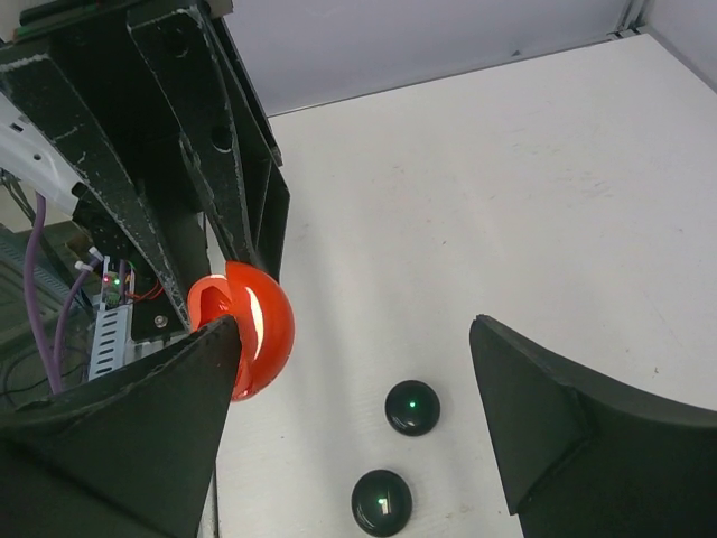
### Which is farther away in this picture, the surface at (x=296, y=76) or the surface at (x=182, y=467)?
The surface at (x=296, y=76)

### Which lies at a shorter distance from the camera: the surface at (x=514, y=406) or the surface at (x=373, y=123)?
The surface at (x=514, y=406)

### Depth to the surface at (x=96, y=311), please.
50.8 cm

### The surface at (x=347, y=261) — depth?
49.3 cm

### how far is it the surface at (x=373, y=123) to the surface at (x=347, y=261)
23.5 cm

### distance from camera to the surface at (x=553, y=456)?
8.7 cm

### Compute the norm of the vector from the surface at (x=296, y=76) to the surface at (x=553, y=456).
71.8 cm

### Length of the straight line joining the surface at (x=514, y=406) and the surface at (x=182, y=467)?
8.2 cm

